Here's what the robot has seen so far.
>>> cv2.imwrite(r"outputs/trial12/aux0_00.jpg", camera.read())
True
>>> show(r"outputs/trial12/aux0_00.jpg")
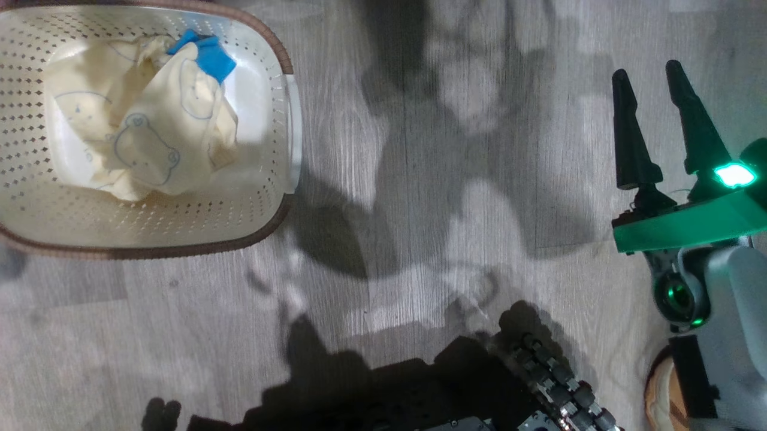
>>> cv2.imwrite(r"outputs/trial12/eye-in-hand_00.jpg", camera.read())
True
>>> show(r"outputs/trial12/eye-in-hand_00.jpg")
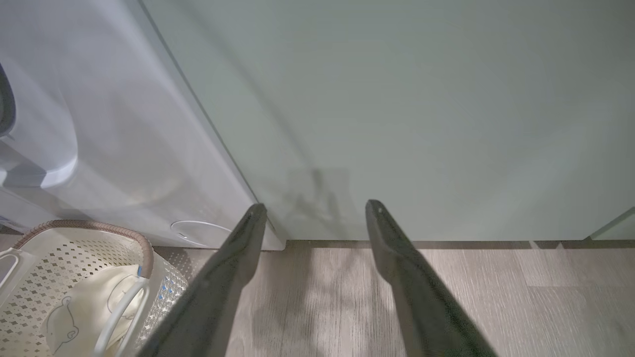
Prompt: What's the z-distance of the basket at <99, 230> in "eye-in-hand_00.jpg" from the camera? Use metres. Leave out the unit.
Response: 0.356

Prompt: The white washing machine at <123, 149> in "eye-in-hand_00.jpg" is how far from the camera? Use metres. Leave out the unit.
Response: 0.217

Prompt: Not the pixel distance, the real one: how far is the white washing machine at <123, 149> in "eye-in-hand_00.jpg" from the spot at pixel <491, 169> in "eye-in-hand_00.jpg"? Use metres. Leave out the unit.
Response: 0.327

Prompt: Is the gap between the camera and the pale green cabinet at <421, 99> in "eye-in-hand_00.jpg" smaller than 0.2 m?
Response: Yes

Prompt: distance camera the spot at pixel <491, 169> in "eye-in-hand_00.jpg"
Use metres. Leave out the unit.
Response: 0.205

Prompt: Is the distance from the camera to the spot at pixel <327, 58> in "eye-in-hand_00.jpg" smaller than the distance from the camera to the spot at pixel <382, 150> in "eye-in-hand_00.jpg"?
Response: Yes

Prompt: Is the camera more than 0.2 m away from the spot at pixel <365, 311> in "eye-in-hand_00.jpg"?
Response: Yes

